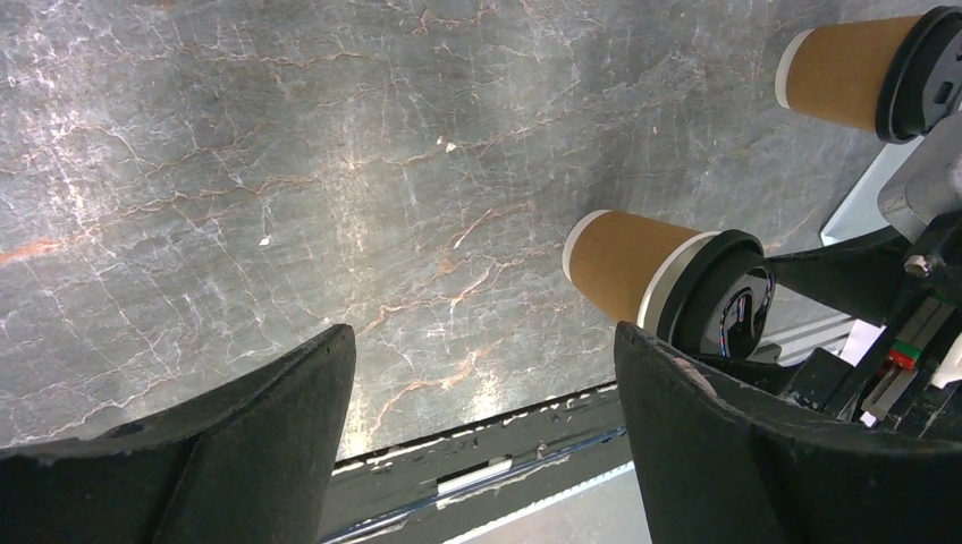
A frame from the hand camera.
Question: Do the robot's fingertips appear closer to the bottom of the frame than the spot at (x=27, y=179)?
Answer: Yes.

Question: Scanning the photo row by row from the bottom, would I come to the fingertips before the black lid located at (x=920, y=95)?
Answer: Yes.

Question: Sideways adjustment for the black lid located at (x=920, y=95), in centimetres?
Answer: Right 28.4cm.

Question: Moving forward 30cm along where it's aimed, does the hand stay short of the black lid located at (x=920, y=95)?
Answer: No.

